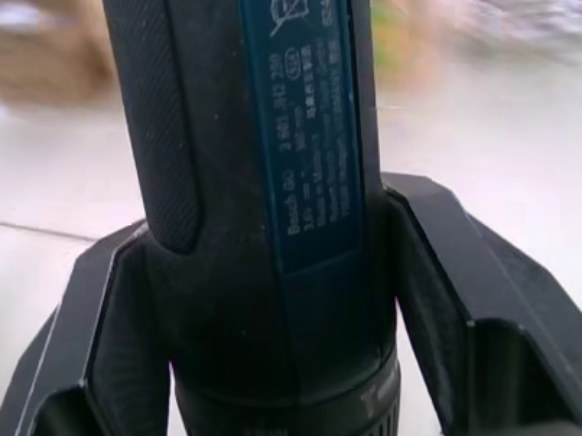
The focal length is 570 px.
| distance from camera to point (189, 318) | 78 mm |
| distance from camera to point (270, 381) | 80 mm |
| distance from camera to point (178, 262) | 75 mm |
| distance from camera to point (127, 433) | 66 mm |
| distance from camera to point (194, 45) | 62 mm |
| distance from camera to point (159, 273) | 79 mm |
